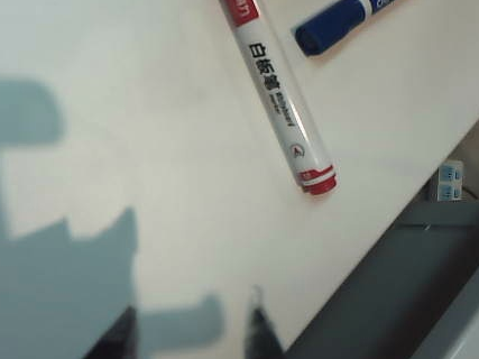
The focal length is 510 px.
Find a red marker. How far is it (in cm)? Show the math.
Position in the image: (258, 34)
Endpoints: (238, 42), (271, 29)
Size in the image = √((271 − 238)² + (42 − 29)²) = 35 px
True size ≈ 1.5 cm
Depth = focal length × true size / size in the image = 510 × 1.5 / 35 = 21.9 cm
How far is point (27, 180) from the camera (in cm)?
19.0
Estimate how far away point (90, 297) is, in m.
0.194
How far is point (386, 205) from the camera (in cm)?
24.4
